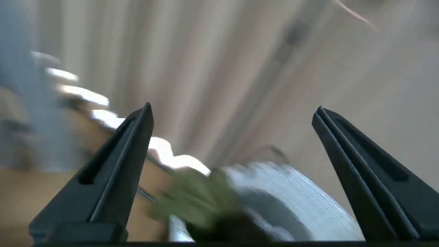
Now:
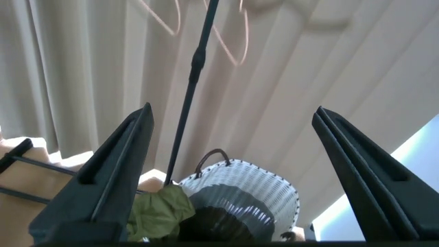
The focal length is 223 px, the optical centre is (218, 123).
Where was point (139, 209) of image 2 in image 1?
[182, 183]
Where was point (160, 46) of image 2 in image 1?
[249, 18]
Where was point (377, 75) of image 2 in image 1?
out of view
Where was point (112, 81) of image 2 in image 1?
[185, 48]
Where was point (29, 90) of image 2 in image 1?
[105, 42]
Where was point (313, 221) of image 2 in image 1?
out of view
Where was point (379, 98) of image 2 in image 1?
out of view
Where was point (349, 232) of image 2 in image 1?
out of view
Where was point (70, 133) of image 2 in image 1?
[127, 93]
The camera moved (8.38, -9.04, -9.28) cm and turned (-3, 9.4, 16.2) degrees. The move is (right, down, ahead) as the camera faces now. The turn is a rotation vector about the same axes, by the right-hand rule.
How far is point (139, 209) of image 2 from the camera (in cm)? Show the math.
Match in image 1: (182, 183)
Lens distortion: small
Without the rotation = (182, 183) rotated by (3, -9.4, -16.2) degrees = (162, 186)
Disparity in x = 162 - 139 = 23 px
Pixels from centre = 162 - 218 = -56 px
Depth = (focal length * move right - pixels from centre * move ahead) / disparity = (223 * 8.38 - (-56) * (-9.28)) / 23 = (1868.74 - 519.68) / 23 = 1349.06 / 23 = 58.7 cm
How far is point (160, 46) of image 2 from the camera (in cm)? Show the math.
Match in image 1: (249, 18)
Lens distortion: small
Without the rotation = (249, 18) rotated by (3, -9.4, -16.2) degrees = (180, 4)
Disparity in y = 4 - 46 = -42 px
Pixels from centre = 4 - 123 = -119 px
Depth = (focal length * move down - pixels from centre * move ahead) / disparity = (223 * (-9.04) - (-119) * (-9.28)) / (-42) = (-2015.92 - 1104.32) / (-42) = -3120.24 / (-42) = 74.3 cm
